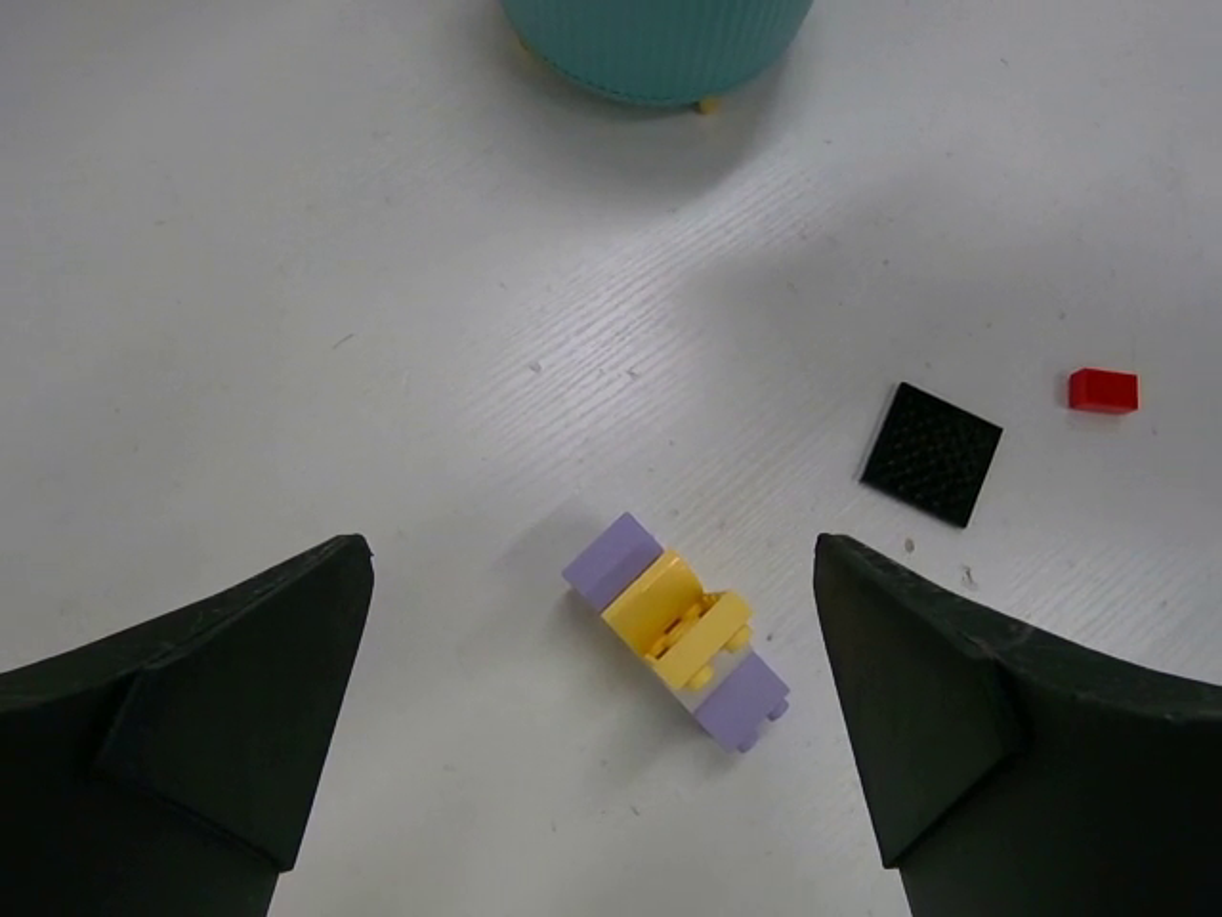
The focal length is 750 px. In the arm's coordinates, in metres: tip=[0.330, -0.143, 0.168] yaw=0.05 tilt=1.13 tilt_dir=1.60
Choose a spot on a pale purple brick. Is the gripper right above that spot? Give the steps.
Pale purple brick: pixel (625, 549)
Spot straight below the gripper: (591, 591)
Offset right in the image ≈ 0.012 m
Offset up in the image ≈ 0.014 m
Image right, in the arm's axes = (cos(yaw), sin(yaw)) = (cos(0.05), sin(0.05)) = (0.999, 0.050)
Image up, in the arm's axes = (-sin(yaw), cos(yaw)) = (-0.050, 0.999)
Move = offset right × image right + offset up × image up = 0.012 × (0.999, 0.050) + 0.014 × (-0.050, 0.999) = (0.011, 0.015) m
Goal = tip + move = (0.330, -0.143) + (0.011, 0.015) = (0.341, -0.128) m
Length of the move = √(0.011² + 0.015²) = 0.019 m
Lined up (within 0.02 m)? 0.019 < 0.02, so yes
